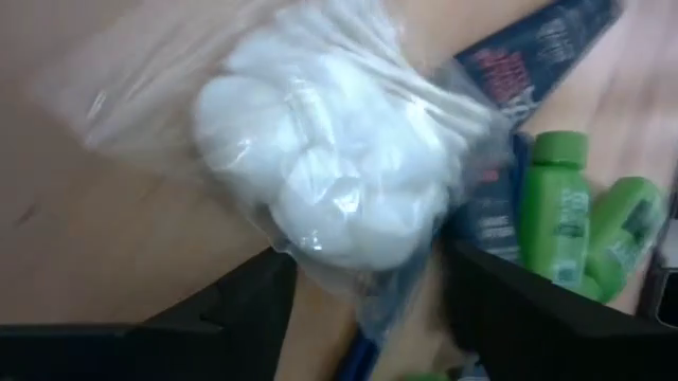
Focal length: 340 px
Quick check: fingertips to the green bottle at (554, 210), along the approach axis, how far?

1.6 inches

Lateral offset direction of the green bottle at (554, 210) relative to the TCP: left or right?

right

